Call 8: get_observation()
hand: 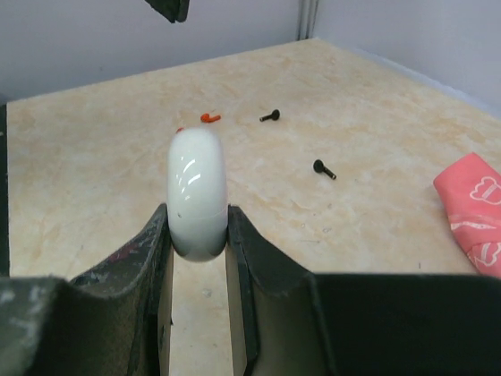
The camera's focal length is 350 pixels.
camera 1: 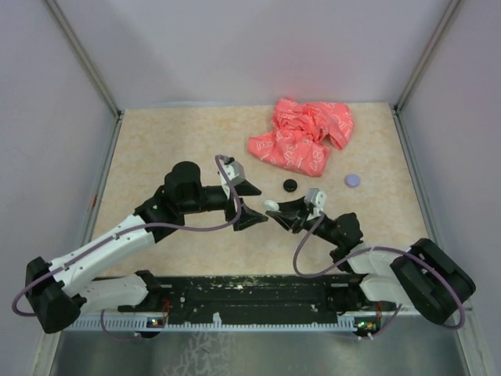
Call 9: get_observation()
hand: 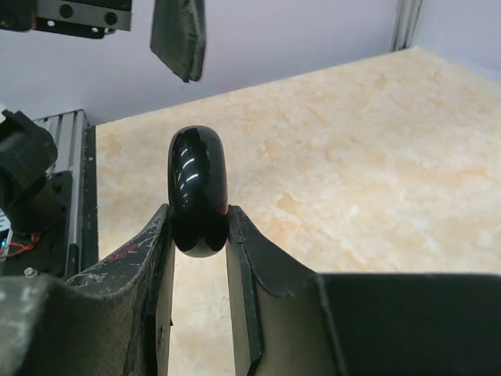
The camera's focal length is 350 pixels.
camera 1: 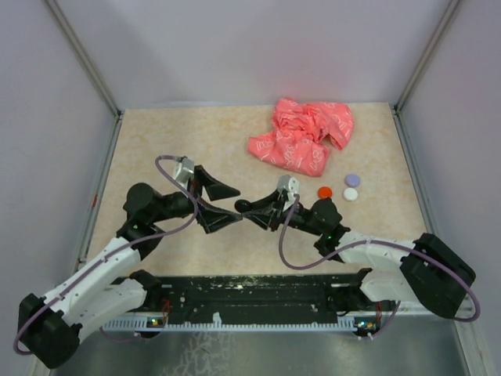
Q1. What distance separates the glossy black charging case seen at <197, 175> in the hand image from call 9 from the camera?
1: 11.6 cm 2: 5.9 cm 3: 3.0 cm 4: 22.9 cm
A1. 1

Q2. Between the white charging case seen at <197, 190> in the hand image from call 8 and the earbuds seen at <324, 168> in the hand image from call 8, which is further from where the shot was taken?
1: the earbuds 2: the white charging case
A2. 1

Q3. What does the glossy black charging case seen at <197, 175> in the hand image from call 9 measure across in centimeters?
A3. 2.0 cm

